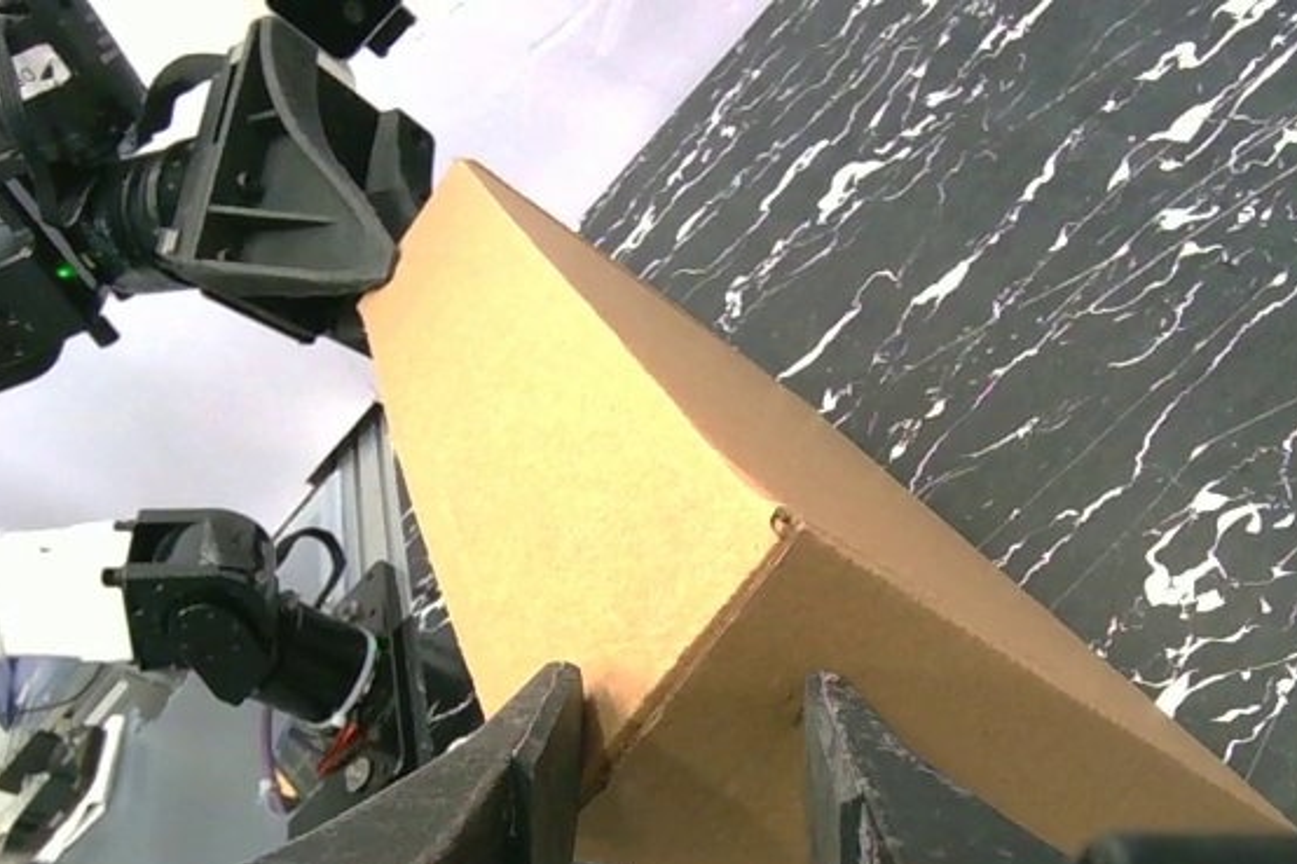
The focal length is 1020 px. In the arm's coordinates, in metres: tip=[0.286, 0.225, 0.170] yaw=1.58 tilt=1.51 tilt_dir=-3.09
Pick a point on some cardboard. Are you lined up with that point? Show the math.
Cardboard: at (677, 544)
Where the gripper would land if it went straight down: (697, 692)
Offset right in the image ≈ 0.006 m
Offset up in the image ≈ 0.017 m
Image right, in the arm's axes = (cos(yaw), sin(yaw)) = (cos(1.58), sin(1.58)) = (-0.009, 1.000)
Image up, in the arm's axes = (-sin(yaw), cos(yaw)) = (-1.000, -0.009)
Move = offset right * image right + offset up * image up = 0.006 * (-0.009, 1.000) + 0.017 * (-1.000, -0.009) = (-0.017, 0.006) m
New position = tip + move = (0.286, 0.225) + (-0.017, 0.006) = (0.269, 0.231) m
Length of the move = sqrt((-0.017)^2 + 0.006^2) = 0.018 m
Lined up (within 0.02 m)? 0.018 < 0.02, so yes
